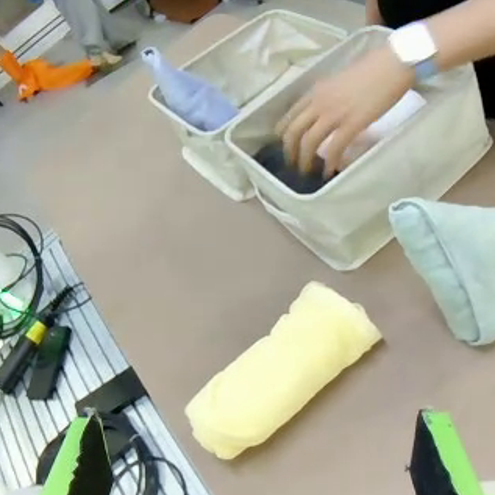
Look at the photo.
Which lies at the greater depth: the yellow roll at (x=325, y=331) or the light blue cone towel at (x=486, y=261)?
The yellow roll, it's more distant.

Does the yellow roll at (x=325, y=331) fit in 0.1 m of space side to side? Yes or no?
yes

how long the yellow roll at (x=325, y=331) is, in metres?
It's 0.22 m long.

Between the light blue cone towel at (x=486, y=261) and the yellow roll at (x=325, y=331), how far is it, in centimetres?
Approximately 18 cm.

